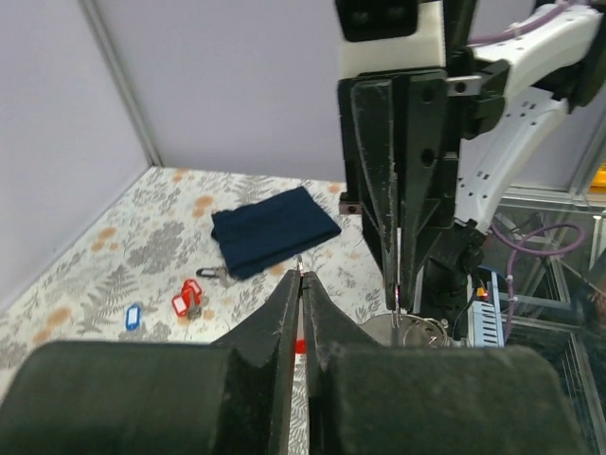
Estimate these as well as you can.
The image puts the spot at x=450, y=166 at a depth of 22 centimeters.
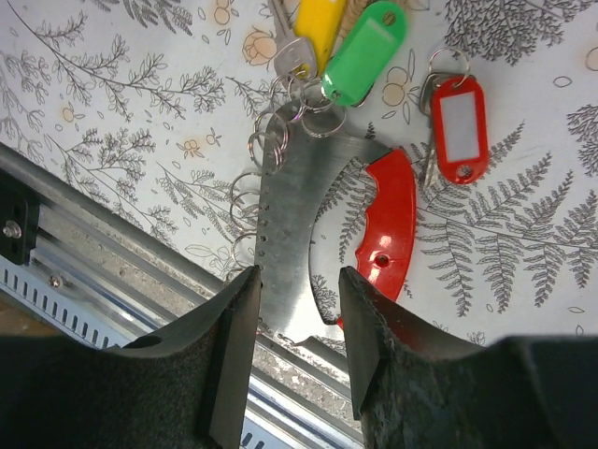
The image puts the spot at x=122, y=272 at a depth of 27 centimeters.
